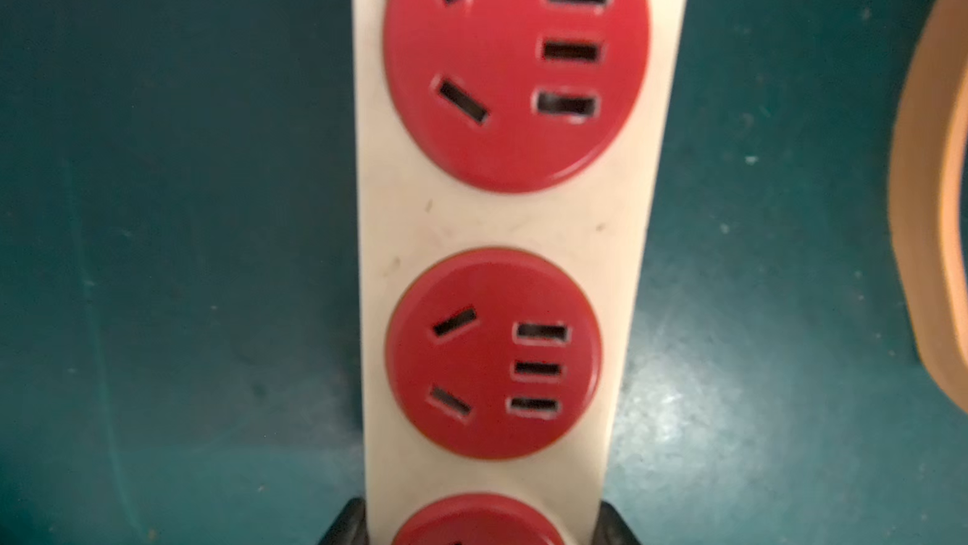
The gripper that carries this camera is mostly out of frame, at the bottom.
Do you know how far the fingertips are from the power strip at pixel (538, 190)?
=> 7.3 centimeters
